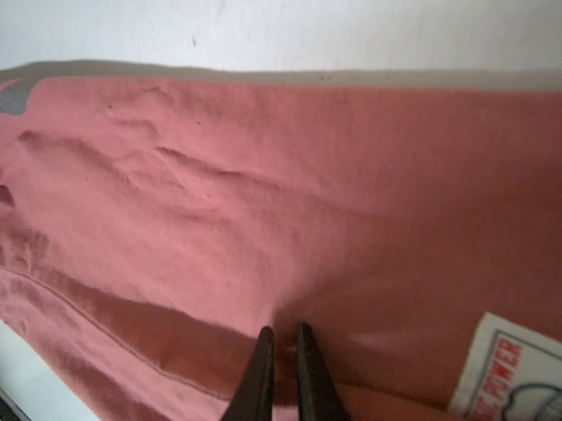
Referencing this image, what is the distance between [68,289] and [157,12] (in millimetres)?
170

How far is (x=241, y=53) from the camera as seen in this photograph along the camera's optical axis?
0.080 m

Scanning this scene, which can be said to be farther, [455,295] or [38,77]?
[38,77]

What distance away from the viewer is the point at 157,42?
0.093 m

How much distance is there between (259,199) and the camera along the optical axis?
0.089 meters

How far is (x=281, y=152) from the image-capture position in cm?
8.1

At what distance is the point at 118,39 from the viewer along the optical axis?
101 millimetres

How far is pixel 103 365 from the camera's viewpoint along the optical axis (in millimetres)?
161

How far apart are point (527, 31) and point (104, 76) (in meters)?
0.150

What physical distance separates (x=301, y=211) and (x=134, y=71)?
9.3 cm

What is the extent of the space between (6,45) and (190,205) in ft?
0.509

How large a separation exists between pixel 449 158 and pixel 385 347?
0.060 meters

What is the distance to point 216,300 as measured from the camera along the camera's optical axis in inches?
4.33

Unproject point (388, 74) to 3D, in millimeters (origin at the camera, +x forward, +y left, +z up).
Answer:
(64, -30, 36)

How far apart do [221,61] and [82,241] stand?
0.138m

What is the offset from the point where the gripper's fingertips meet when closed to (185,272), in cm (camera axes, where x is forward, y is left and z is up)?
(1.8, 4.6, 2.1)

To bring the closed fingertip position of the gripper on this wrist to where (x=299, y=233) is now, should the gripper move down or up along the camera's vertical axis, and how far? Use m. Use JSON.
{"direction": "up", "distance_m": 0.041}

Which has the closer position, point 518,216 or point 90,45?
point 518,216

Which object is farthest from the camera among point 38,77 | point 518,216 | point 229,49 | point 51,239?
point 51,239

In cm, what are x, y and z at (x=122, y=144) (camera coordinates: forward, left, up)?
(11.3, 7.6, 3.0)

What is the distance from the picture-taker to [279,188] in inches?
3.36

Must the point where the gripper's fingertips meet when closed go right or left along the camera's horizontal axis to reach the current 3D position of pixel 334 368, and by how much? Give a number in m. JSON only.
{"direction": "right", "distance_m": 0.020}

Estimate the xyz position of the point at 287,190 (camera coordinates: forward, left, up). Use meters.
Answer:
(0.084, -0.002, 0.007)

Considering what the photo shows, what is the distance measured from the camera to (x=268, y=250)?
0.091 meters

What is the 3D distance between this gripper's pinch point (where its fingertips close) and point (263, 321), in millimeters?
10

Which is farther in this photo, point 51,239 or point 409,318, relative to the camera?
point 51,239

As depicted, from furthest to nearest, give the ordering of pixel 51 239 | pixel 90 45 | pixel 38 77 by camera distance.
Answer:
pixel 51 239 > pixel 38 77 > pixel 90 45
